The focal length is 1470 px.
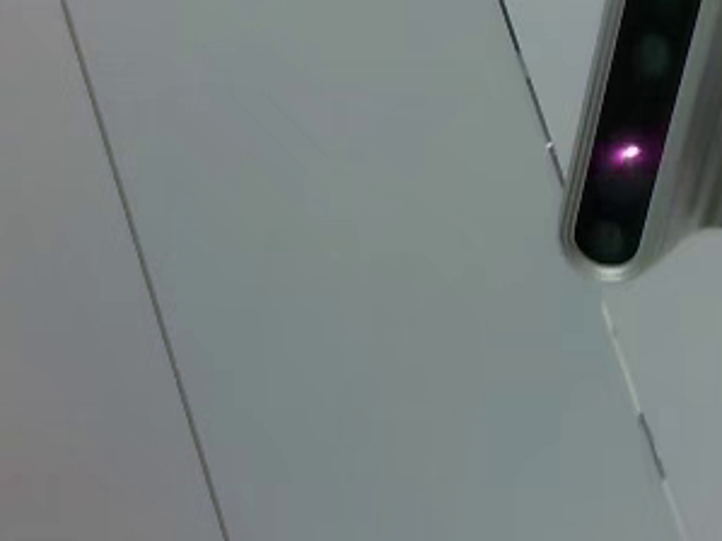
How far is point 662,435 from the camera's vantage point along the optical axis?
2.758 feet

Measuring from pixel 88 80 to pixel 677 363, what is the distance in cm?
38.8

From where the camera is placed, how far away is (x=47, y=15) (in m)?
0.606

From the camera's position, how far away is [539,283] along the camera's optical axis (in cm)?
80.6

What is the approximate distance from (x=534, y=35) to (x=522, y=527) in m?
0.267

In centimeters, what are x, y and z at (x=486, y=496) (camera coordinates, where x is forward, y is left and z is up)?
(73.5, -6.2, -11.2)

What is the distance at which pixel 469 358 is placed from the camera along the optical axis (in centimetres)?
75.1

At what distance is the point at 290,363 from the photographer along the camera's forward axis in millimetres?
660

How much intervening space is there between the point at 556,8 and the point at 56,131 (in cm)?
32.6

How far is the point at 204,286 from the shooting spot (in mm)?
633

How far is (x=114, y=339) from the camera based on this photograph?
58.7 cm

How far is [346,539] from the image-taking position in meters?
0.659

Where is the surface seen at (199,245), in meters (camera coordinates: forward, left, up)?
(0.636, 0.070, 0.011)

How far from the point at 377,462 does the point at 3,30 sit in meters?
0.260

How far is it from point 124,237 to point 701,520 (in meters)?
0.402

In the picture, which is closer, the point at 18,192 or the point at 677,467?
the point at 18,192

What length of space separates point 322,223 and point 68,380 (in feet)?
0.576

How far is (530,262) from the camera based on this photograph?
31.64 inches

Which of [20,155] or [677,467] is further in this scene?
[677,467]

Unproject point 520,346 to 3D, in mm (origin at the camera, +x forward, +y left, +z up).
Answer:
(784, -84, -40)
